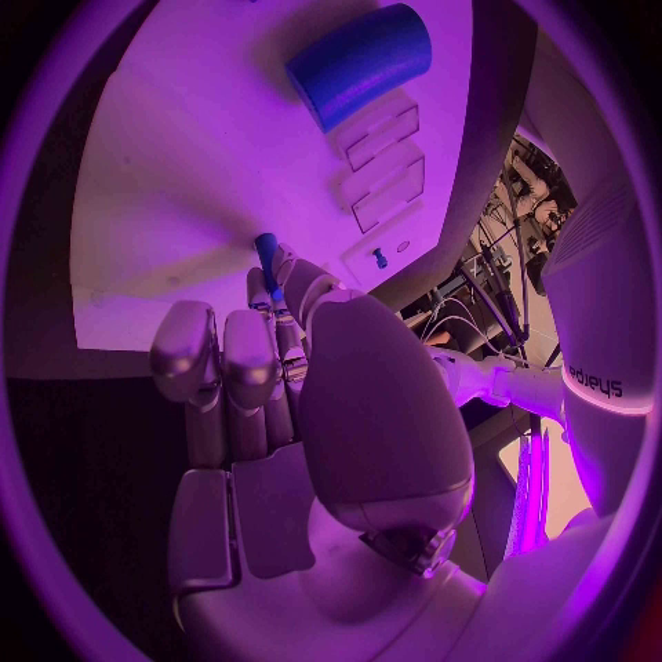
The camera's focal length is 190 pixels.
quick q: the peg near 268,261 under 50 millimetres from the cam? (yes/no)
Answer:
no
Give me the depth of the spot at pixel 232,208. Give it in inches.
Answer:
Approximately 4.0 inches.
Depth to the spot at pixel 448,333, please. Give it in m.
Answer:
1.534 metres from the camera.
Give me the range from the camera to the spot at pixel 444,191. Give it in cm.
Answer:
Roughly 17.8 centimetres from the viewpoint.
